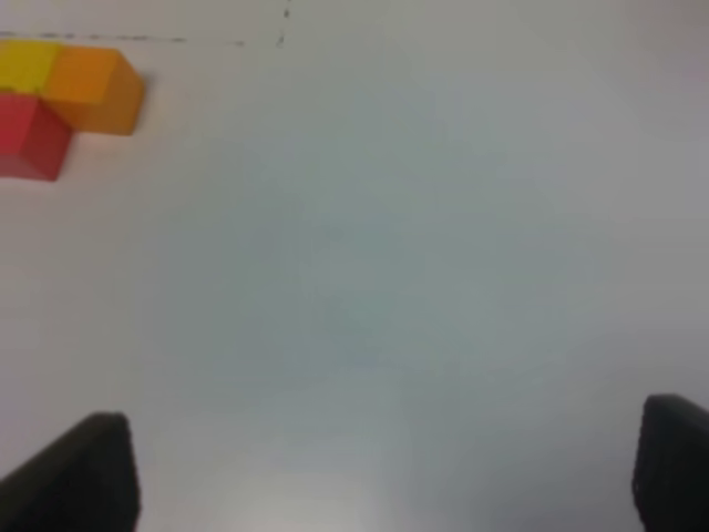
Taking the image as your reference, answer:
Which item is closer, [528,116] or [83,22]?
[528,116]

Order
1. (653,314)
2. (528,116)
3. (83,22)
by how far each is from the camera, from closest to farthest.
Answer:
(653,314) → (528,116) → (83,22)

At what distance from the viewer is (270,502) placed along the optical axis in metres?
0.345

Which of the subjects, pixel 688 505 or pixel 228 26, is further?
pixel 228 26

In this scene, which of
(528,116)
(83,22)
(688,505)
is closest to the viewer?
(688,505)

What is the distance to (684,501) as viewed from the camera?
0.101 meters

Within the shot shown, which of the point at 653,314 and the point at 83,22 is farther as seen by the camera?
the point at 83,22

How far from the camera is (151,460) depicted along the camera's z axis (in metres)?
0.358

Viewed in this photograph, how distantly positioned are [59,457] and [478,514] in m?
0.272

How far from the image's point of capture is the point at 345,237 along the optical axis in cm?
39.4

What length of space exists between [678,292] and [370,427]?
18.0 centimetres

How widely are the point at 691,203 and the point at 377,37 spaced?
0.711ft

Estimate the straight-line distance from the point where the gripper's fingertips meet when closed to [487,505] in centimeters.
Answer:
24.1

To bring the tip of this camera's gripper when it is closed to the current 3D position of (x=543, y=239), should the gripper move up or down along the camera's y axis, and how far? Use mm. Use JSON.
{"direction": "up", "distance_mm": 45}

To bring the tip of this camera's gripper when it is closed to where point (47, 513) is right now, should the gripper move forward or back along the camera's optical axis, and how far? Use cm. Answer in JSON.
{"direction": "back", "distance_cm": 2.7}

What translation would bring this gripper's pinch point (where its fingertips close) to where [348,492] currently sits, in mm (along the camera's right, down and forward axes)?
(-7, 84, 223)

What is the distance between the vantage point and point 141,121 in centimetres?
43.6

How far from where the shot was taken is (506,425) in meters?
0.349

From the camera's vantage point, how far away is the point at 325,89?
43.2cm

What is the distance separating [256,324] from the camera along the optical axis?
1.248ft

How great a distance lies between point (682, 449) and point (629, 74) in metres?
0.366

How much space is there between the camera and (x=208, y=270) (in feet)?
1.294

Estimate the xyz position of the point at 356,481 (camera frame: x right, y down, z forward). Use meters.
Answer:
(0.000, 0.109, 0.345)

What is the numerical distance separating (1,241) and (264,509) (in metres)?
0.229

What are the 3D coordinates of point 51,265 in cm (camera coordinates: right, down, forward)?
(-18.2, -0.1, 40.5)

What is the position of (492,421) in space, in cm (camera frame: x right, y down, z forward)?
(7.0, 8.0, 35.0)
